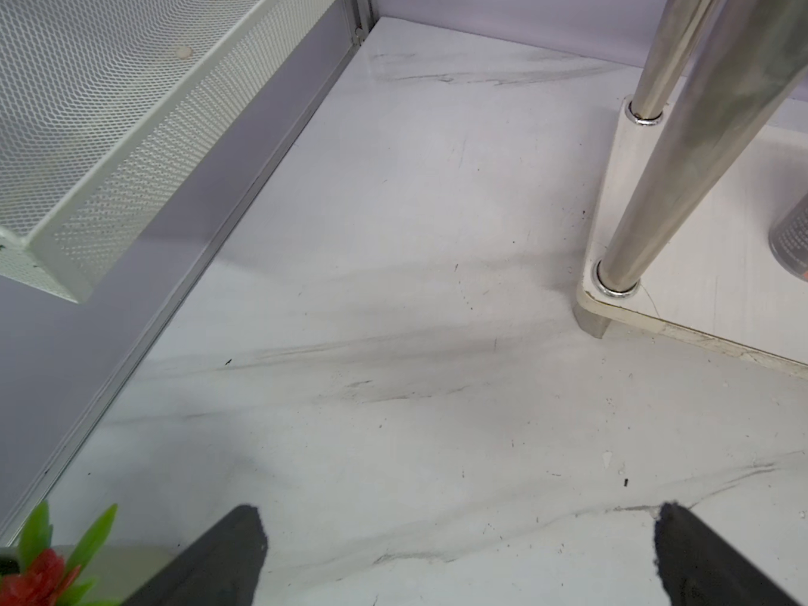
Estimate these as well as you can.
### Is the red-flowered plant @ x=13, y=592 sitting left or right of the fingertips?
Left.

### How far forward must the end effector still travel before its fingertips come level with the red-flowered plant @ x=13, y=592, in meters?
0.023 m.

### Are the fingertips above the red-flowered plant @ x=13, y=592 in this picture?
Yes.

